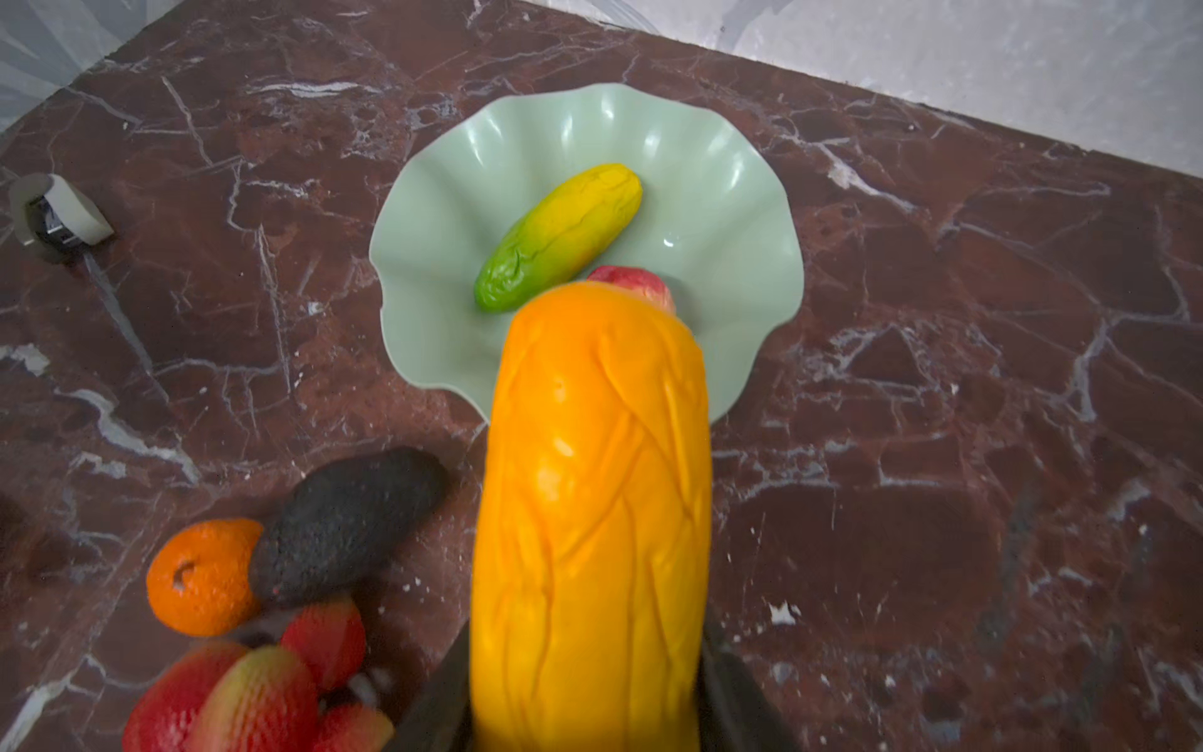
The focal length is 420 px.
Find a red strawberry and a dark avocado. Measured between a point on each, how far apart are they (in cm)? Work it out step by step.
Red strawberry: at (323, 635), depth: about 18.4 cm
Dark avocado: at (361, 499), depth: about 19.4 cm
Gap in the image plane: about 5.4 cm
Depth gap = 19.4 - 18.4 = 1.0 cm
Total distance = sqrt(gap in the image plane^2 + depth gap^2) = sqrt(5.4^2 + 1.0^2) = 5.5 cm
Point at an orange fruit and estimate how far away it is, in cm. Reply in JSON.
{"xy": [198, 586], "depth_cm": 18.7}
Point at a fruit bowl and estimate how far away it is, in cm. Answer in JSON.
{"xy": [712, 233], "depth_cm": 26.4}
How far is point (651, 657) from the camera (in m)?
0.065
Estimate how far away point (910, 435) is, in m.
0.243
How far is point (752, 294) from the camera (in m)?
0.226
